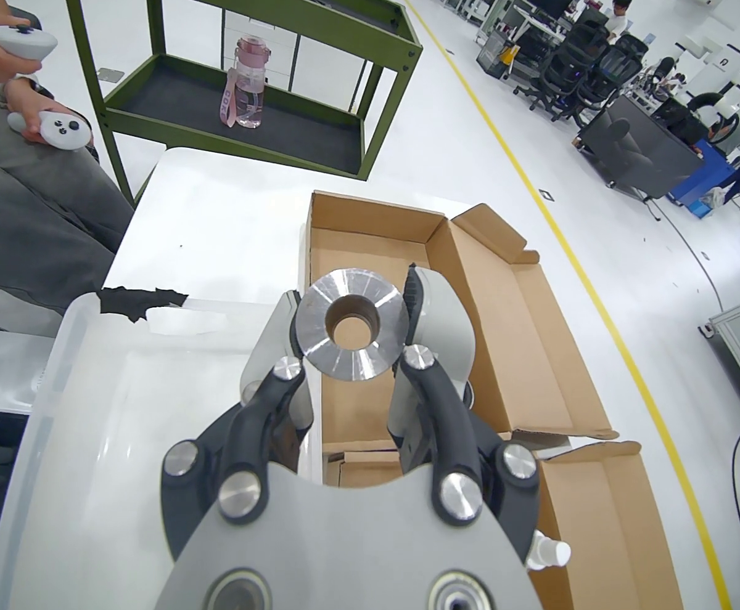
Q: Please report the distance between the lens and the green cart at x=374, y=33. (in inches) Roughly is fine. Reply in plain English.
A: The distance between the lens and the green cart at x=374, y=33 is 20 in.
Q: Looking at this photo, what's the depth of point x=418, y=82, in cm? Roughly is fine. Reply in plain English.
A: Seen from the camera, point x=418, y=82 lies at a depth of 256 cm.
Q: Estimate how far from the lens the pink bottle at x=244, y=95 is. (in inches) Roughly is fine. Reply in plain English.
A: The pink bottle at x=244, y=95 sits 29 in from the camera.
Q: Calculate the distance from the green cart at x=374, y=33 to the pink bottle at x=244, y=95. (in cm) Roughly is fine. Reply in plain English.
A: Between the green cart at x=374, y=33 and the pink bottle at x=244, y=95, the distance is 43 cm.
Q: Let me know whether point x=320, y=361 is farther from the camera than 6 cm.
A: yes
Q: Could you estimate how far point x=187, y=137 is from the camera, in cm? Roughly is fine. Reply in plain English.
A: Point x=187, y=137 appears at a camera distance of 66 cm.
